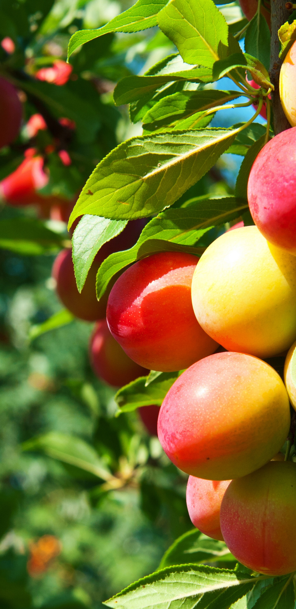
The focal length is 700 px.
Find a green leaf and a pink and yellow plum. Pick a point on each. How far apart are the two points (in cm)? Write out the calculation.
Green leaf: at (150, 173), depth ≈ 24.3 cm
Pink and yellow plum: at (223, 417), depth ≈ 22.2 cm
Difference in the image plane ≈ 8.4 cm
Depth difference = 24.3 - 22.2 = 2.1 cm
Distance = √(difference in the image plane² + depth difference²) = √(8.4² + 2.1²) = 8.7 cm
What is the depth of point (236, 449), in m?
0.221
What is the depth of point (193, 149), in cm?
24.8
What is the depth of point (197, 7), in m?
0.240
